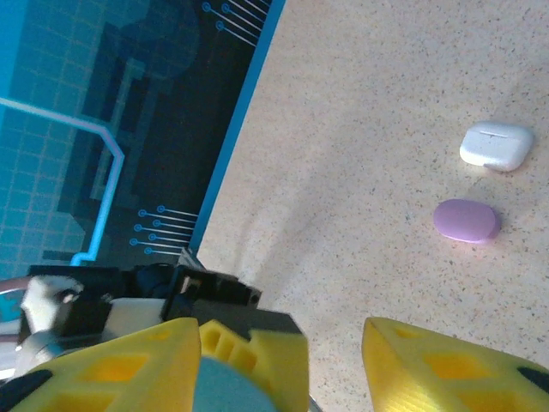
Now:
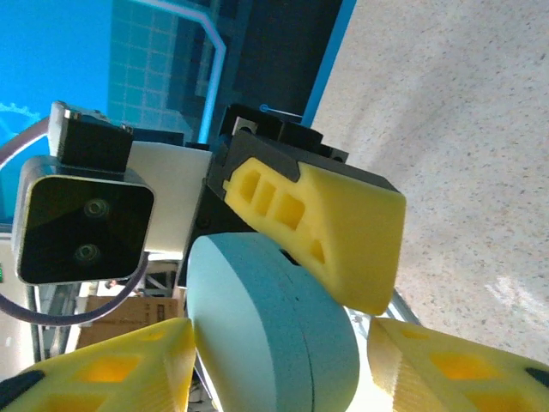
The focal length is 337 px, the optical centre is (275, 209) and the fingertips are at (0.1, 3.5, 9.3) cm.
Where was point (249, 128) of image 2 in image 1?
[195, 285]
